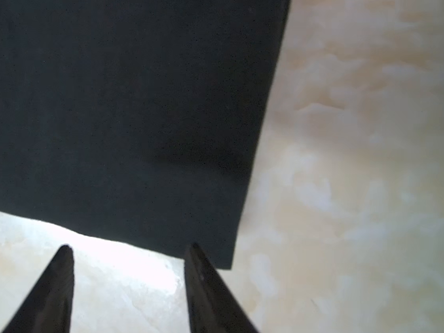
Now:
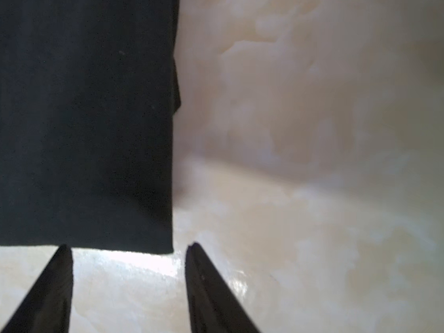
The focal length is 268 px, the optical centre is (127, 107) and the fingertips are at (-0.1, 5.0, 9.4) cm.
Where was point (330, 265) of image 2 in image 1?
[365, 300]
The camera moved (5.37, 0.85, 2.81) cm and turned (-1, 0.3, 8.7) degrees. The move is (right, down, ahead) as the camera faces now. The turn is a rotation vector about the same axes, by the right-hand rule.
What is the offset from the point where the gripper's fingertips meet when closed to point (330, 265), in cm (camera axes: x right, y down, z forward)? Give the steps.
Same point in image 1: (365, 300)
Lens distortion: small
Corrected for the turn = (365, 300) rotated by (1, -0.3, -8.7) degrees = (386, 255)
Disparity in x = 386 - 330 = 56 px
Pixels from centre = 386 - 127 = 259 px
Depth = (focal length · move right - pixels from centre · move ahead) / disparity = (268 · 5.37 - 259 · 2.81) / 56 = (1439.16 - 727.79) / 56 = 711.37 / 56 = 12.7 cm
Right of the camera ≈ 9.7 cm
Down from the camera ≈ 7.1 cm
Offset = (right, down, depth) - fingertips = (9.7, 7.1, 12.7) - (-0.1, 5.0, 9.4) = (9.8, 2.1, 3.3) cm
Would the fingertips close on that exact spot? no
